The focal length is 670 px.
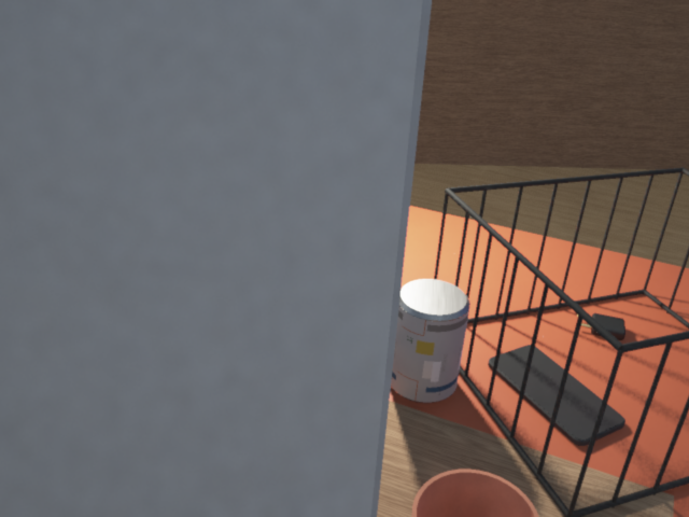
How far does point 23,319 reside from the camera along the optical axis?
1.004 feet

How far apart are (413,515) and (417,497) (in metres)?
0.016

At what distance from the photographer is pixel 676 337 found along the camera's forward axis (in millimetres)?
488

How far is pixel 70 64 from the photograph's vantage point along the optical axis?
0.250 metres

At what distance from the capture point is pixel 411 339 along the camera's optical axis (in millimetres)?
653

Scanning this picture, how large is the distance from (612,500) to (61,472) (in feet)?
1.483

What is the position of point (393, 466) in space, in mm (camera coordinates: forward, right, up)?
(612, 45, -191)

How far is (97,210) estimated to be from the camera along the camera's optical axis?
0.279 m

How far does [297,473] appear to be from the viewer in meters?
0.352

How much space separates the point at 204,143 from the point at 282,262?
0.060 m

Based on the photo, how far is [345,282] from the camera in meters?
0.294

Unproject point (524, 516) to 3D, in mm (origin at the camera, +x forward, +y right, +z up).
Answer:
(454, 124, -177)

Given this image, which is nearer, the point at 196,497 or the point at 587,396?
the point at 196,497

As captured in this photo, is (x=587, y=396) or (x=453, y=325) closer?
(x=453, y=325)

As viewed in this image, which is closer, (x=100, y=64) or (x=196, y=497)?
(x=100, y=64)

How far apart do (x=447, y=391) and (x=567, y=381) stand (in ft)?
0.459

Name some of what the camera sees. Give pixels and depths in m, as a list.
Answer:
- phone (545, 392): 0.698 m
- charger (610, 324): 0.802 m
- can (429, 340): 0.645 m

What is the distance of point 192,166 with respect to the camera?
0.269m
